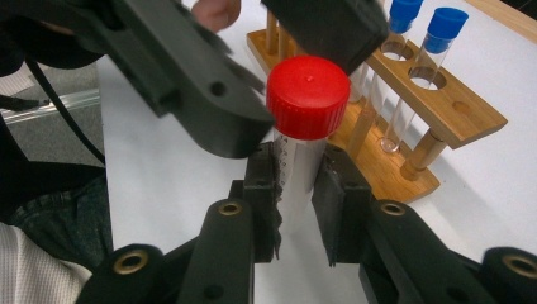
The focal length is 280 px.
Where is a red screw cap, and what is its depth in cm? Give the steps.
Position in the image: (308, 85)
Opposite edges: (308, 56), (308, 139)
Apparent size = 139 − 56 = 83 px
Real size ≈ 1.8 cm
Depth = focal length × real size / apparent size = 280 × 1.8 / 83 = 6.1 cm
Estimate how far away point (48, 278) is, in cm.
20.4
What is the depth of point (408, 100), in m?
0.165
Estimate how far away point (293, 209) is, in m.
0.104
